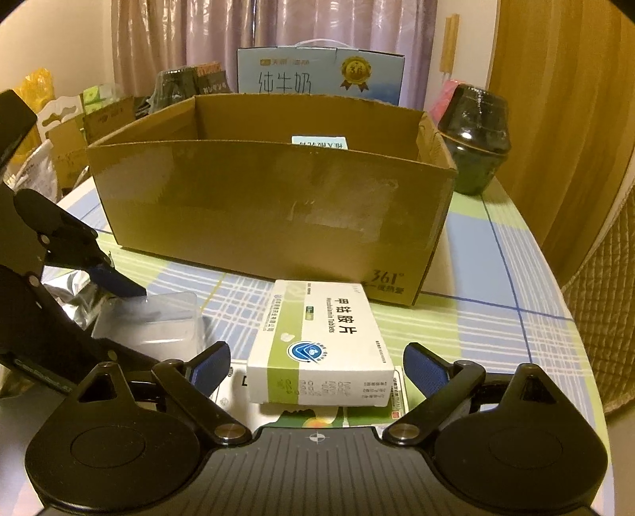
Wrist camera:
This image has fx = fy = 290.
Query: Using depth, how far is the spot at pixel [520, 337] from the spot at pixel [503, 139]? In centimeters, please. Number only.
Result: 30.0
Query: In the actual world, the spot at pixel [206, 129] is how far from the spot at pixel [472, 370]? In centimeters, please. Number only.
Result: 44.4
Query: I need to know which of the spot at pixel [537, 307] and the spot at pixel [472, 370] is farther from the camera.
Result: spot at pixel [537, 307]
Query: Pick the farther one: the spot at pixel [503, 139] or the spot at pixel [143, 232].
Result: spot at pixel [503, 139]
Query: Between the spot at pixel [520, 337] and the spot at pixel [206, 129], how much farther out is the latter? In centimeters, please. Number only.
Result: 15.6
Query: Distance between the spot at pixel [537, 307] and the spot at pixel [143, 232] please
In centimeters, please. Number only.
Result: 42.1
